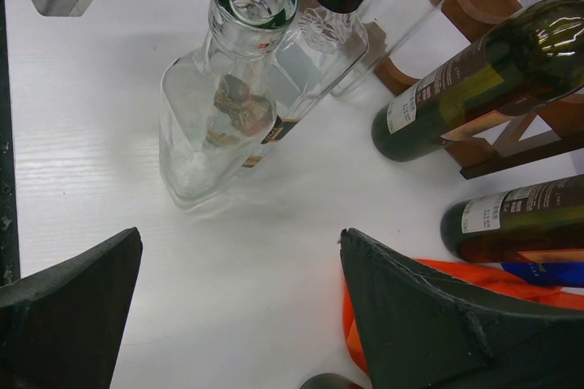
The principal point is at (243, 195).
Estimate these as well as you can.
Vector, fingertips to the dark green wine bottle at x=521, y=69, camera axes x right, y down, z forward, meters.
0.206, -0.110, 0.106
